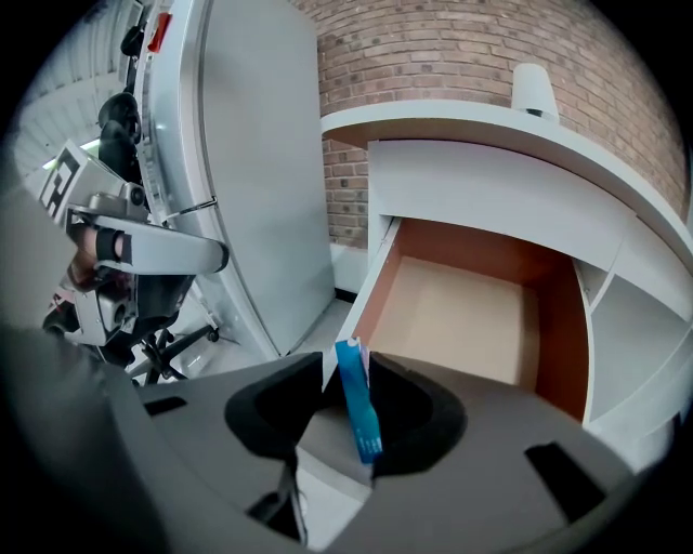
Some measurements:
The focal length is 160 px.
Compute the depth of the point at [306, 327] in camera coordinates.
It's about 796 millimetres away.

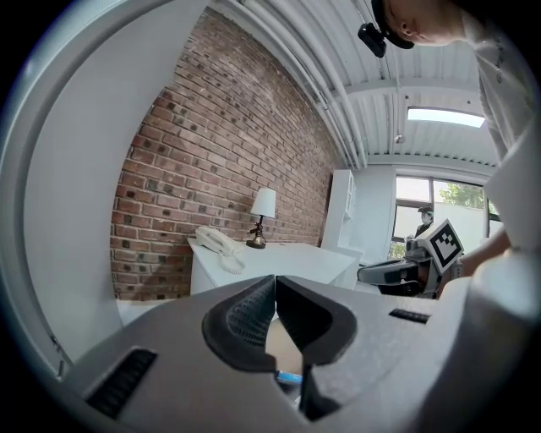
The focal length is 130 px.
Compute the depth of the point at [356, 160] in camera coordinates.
It's about 2214 millimetres away.

